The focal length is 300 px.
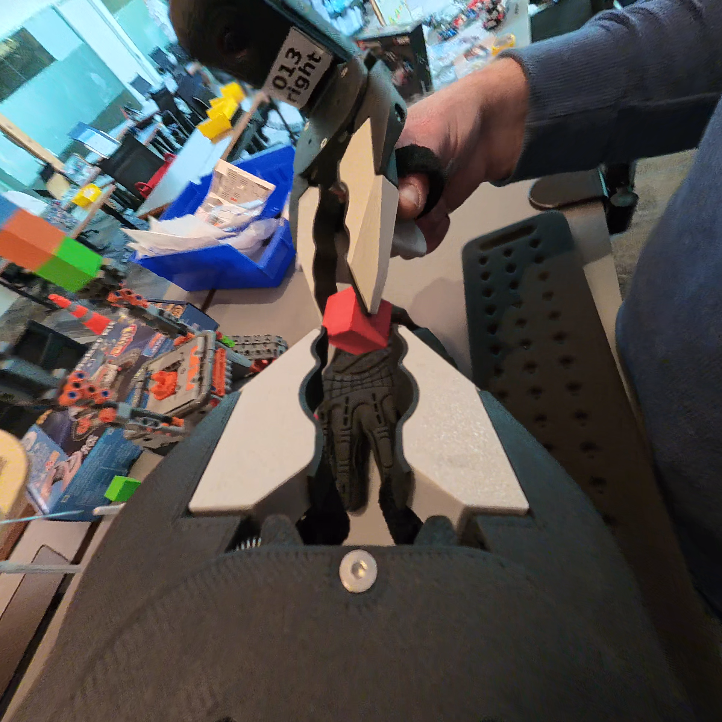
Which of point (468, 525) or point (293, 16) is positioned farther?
point (293, 16)

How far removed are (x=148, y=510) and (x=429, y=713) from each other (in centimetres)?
5.8

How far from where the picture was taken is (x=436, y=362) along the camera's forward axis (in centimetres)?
10.6

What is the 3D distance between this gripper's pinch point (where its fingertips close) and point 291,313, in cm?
30.9

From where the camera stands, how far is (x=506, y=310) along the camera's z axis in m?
0.275

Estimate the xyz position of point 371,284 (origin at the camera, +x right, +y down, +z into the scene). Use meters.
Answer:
(0.005, -0.036, 0.142)

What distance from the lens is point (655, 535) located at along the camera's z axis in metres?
0.167

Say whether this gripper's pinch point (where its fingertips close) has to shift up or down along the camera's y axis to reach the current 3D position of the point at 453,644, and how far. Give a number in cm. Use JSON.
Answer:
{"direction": "down", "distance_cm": 5.5}

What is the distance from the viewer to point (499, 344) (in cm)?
26.4

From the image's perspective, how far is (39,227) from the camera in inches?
8.24

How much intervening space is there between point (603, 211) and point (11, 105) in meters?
7.767

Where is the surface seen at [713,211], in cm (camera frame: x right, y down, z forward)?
(15.5, -6.6, 13.3)

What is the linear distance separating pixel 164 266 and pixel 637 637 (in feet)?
2.109

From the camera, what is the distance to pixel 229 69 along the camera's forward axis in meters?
0.166

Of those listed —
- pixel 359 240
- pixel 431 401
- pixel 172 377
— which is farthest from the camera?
pixel 172 377

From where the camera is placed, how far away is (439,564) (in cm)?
5.0

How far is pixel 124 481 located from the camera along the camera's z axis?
0.384 metres

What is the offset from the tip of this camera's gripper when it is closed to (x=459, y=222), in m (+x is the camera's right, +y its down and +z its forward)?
(0.125, -0.160, 0.232)

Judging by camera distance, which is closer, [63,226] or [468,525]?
[468,525]

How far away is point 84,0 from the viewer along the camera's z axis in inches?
182.35

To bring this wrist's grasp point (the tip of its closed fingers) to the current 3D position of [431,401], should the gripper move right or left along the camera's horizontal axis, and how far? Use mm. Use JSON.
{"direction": "right", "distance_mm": 21}

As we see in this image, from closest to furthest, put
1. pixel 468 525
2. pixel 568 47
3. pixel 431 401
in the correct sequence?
pixel 468 525 < pixel 431 401 < pixel 568 47

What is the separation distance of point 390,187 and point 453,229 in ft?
0.887

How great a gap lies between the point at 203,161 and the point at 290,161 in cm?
224.1

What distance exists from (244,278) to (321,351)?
16.62 inches

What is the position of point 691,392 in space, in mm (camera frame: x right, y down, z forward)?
(158, 15, 145)
